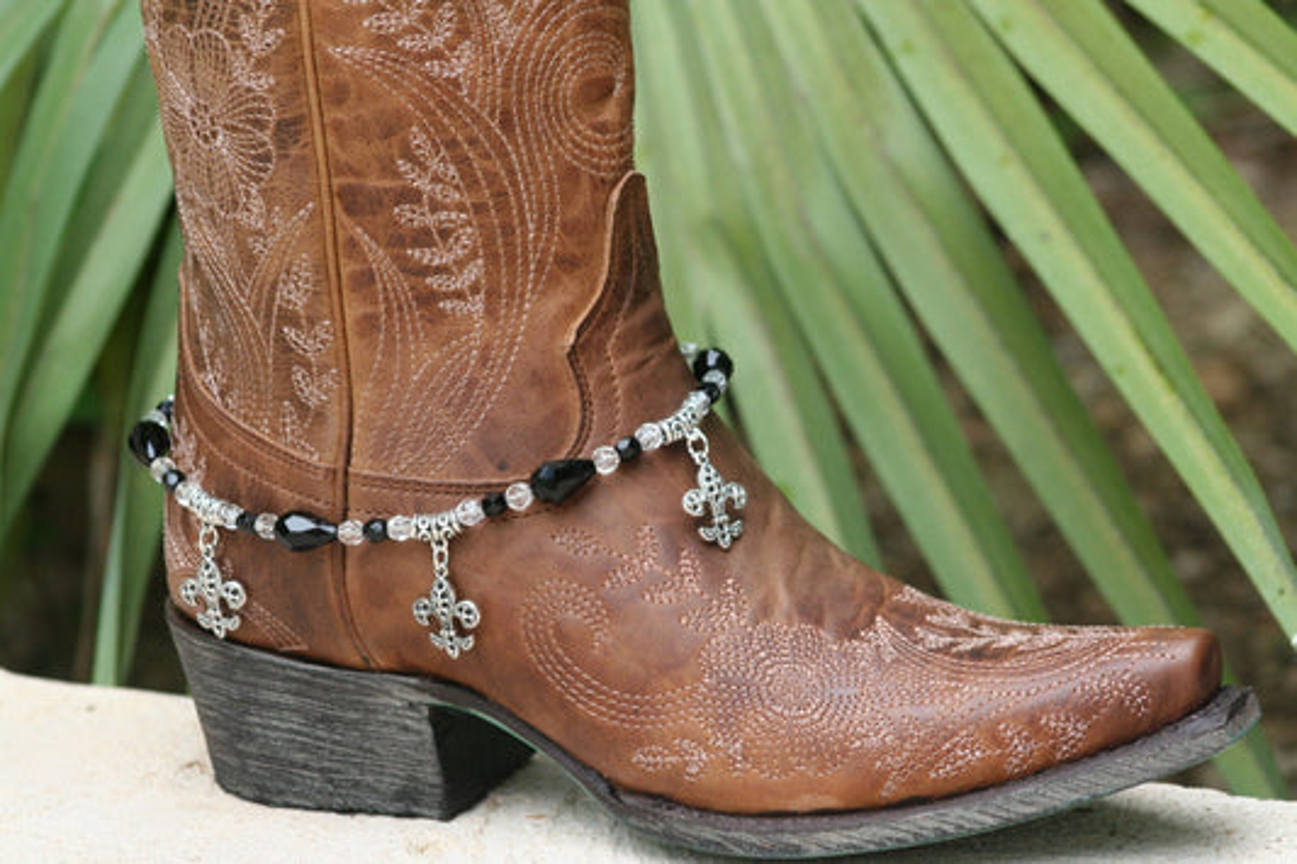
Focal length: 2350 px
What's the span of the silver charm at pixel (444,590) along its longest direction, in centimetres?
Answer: 3.5
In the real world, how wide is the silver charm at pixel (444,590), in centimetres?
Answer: 1.4
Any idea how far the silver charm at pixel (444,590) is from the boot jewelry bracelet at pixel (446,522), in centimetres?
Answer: 1.7
